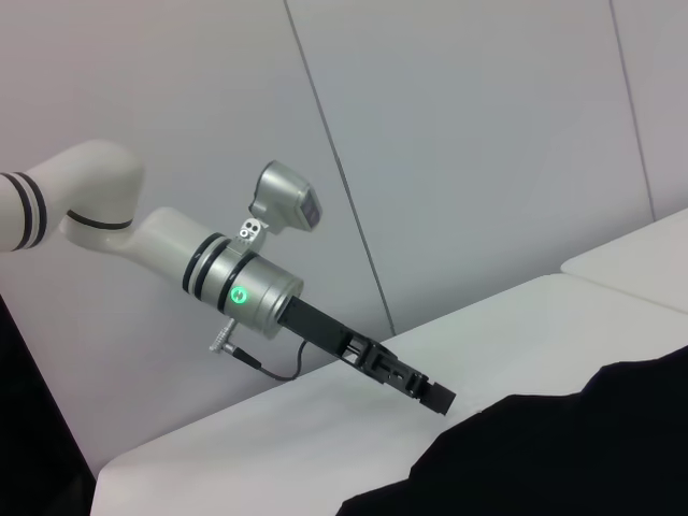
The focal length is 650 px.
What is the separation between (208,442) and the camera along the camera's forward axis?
72.2 centimetres

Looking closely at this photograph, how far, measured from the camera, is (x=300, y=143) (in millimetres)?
806

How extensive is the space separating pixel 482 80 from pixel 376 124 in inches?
5.78

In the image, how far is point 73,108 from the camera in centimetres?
74.0

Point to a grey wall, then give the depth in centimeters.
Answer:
[452, 129], 84.2 centimeters

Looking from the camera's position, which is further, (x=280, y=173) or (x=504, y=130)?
(x=504, y=130)

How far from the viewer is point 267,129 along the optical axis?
2.603 ft

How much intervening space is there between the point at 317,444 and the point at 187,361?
26.3cm

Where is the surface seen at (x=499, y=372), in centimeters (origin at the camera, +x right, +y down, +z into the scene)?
(14.7, 11.2, 64.5)

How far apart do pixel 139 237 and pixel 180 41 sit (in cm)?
31.5

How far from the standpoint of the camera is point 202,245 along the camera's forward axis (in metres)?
0.53

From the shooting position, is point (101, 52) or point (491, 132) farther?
point (491, 132)

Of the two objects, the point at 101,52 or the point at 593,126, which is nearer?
the point at 101,52

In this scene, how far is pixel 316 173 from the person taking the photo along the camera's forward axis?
2.691 ft

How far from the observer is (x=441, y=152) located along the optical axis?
33.32 inches

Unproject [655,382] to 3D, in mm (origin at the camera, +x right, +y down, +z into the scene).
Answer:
(245, 99, 530)

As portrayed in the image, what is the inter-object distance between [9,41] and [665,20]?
799 mm

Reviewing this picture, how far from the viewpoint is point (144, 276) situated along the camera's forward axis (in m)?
0.79
